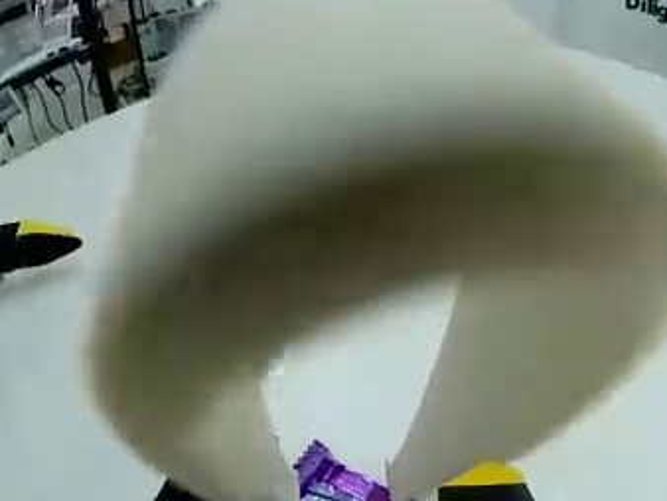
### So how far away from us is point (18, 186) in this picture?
~15.5 inches

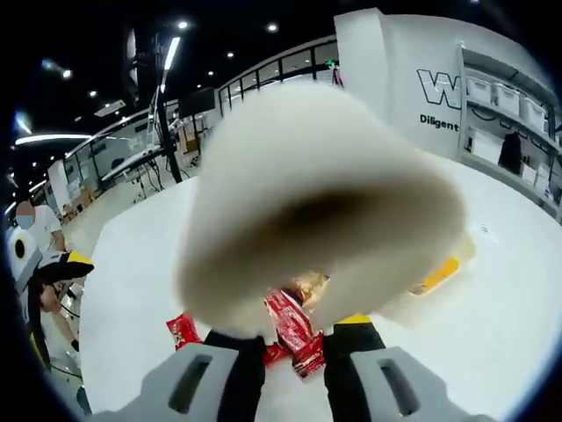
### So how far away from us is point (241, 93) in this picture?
~173.8 inches

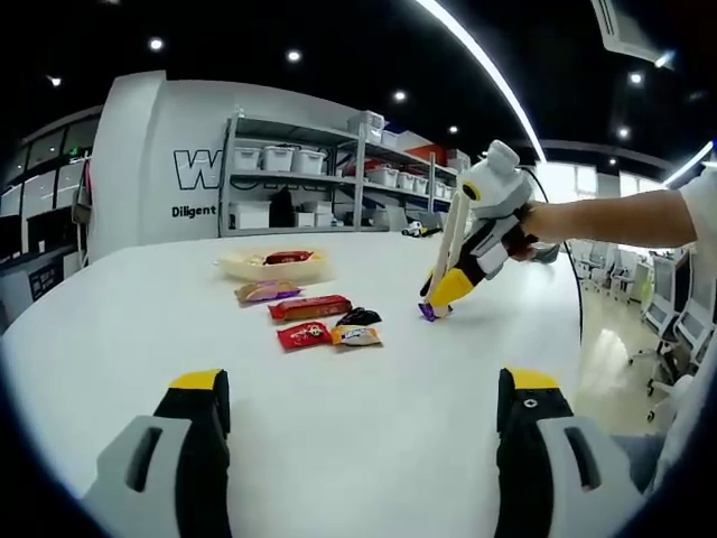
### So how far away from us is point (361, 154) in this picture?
~99.9 inches

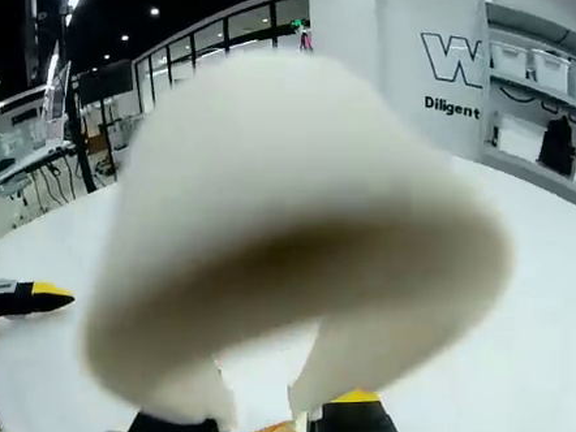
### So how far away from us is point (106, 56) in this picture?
~147.2 inches

